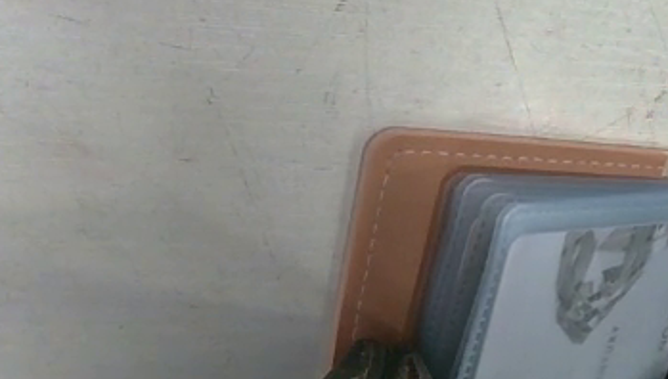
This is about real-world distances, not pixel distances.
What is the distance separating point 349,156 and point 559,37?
0.040 metres

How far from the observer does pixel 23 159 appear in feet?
0.395

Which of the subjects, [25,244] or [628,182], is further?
[628,182]

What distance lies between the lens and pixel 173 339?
139mm

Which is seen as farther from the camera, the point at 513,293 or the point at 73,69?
the point at 513,293

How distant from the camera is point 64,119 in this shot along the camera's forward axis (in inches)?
4.71

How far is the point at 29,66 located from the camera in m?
0.116

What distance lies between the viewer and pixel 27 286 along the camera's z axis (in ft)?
0.420

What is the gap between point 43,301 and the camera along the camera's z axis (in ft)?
0.426

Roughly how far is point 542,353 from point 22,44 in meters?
0.097

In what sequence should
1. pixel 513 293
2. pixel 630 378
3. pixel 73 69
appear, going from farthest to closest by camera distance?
pixel 630 378
pixel 513 293
pixel 73 69

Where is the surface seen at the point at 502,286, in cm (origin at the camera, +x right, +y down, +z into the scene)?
(2.8, 1.6, 13.6)

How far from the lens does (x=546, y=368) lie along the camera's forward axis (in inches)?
5.83

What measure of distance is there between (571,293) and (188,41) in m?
0.077

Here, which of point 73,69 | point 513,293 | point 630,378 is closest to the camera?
point 73,69

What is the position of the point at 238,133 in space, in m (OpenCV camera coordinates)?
(-0.014, -0.008, 0.127)

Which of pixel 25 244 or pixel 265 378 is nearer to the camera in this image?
pixel 25 244

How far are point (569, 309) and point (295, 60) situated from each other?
2.56 inches

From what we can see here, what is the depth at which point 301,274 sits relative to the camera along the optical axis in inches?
5.54

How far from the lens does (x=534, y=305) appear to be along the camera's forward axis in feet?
0.460

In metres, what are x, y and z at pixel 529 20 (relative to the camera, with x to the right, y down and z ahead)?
(0.031, -0.027, 0.133)

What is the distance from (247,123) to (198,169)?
0.034 ft

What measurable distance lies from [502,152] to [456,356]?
3.7 centimetres
